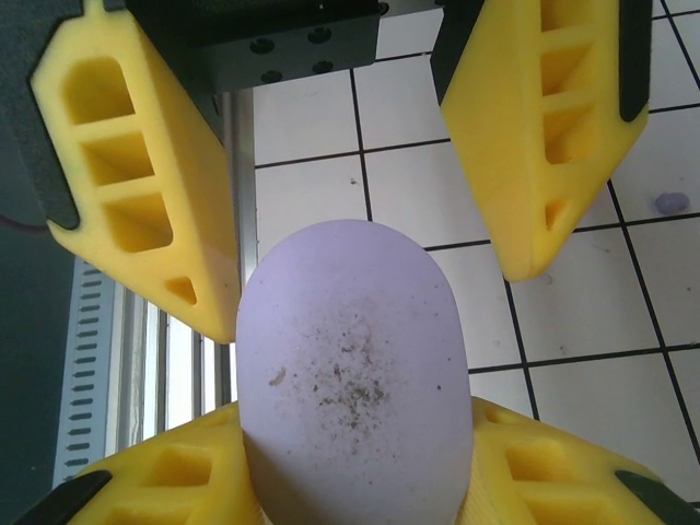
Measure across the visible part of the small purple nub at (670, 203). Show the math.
Physical span ≈ 2.5 cm
Edges: (655, 203), (689, 203)
Apparent span = 689 - 655 = 34 px
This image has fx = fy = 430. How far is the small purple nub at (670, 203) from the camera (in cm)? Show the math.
Depth = focal length × physical span / apparent span = 430 × 2.5 / 34 = 31.6 cm
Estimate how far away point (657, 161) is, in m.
0.356
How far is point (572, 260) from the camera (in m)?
0.337
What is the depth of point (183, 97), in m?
0.087
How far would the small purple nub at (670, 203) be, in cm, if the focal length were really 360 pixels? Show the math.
Depth = focal length × physical span / apparent span = 360 × 2.5 / 34 = 26.5 cm
